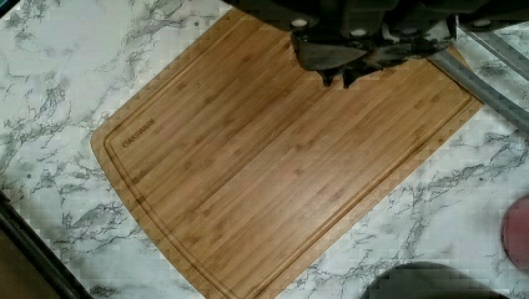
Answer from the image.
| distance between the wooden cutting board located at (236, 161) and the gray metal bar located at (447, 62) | 27 centimeters |
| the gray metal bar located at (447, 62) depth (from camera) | 44 centimeters |
